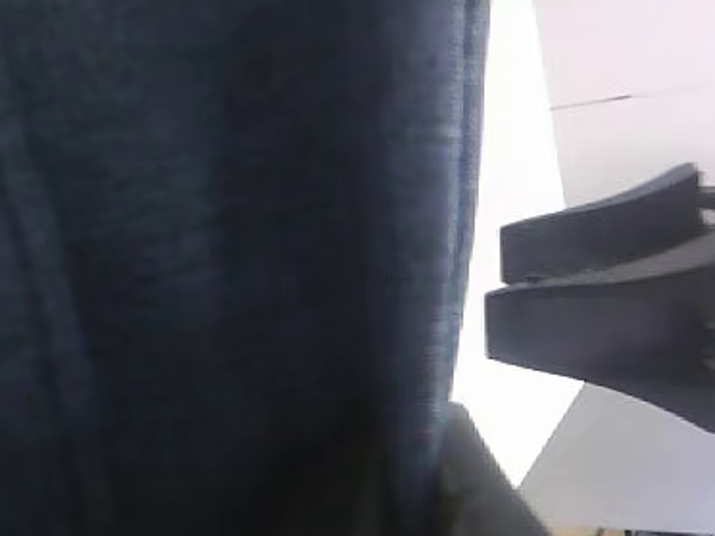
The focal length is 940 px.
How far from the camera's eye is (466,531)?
0.285 feet

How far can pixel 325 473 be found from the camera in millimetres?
98

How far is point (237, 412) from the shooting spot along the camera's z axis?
0.11 m

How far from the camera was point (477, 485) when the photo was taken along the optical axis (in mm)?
95

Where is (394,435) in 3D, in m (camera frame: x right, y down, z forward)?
(0.004, 0.018, 0.105)

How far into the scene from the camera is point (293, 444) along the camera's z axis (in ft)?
0.36

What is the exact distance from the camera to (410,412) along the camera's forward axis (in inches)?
4.06

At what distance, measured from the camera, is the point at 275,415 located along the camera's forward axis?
0.358 ft

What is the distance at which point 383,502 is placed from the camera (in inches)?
3.70

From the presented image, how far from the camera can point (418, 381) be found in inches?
4.01
